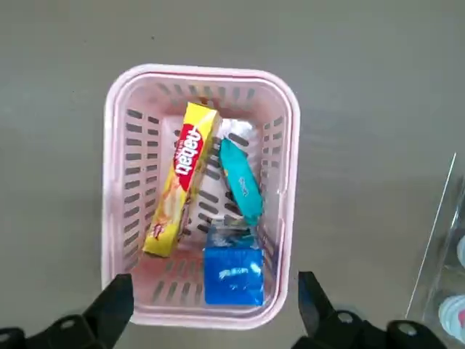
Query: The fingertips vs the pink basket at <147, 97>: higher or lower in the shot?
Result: lower
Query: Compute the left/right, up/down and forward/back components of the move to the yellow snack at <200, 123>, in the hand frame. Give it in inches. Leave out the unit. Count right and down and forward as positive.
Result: [-1.3, -3.8, 7.9]
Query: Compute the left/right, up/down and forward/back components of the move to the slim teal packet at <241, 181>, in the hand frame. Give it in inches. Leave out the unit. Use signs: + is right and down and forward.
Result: [0.8, -0.7, 9.8]
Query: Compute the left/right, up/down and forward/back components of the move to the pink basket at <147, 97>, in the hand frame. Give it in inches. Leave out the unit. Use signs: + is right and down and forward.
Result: [-3.8, -5.0, 7.9]
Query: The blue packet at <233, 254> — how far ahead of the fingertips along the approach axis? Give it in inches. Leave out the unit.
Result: 4.5
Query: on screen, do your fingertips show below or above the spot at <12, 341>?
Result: above
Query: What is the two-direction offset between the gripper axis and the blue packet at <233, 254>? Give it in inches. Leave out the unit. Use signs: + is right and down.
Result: [0.3, 1.4]
